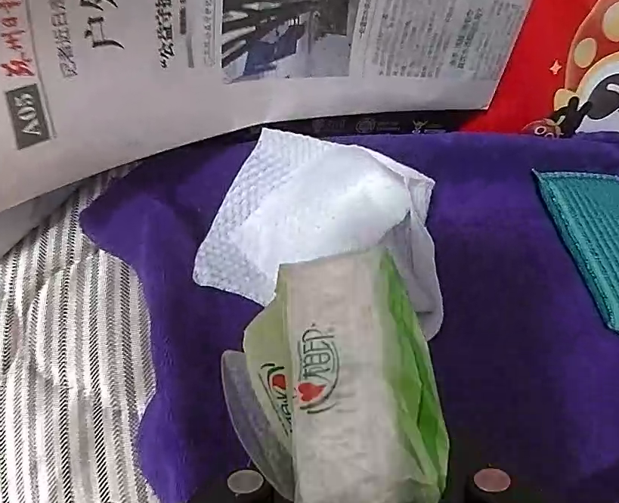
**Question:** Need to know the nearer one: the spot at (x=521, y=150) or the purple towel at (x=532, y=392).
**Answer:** the purple towel at (x=532, y=392)

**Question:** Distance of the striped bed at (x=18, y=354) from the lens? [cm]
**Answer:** ~18.1 centimetres

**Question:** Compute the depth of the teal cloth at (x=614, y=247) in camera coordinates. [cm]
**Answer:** ~23.4 centimetres

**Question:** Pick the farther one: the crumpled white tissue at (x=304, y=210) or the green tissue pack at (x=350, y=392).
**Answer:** the crumpled white tissue

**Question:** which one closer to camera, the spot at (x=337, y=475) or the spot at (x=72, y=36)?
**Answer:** the spot at (x=337, y=475)

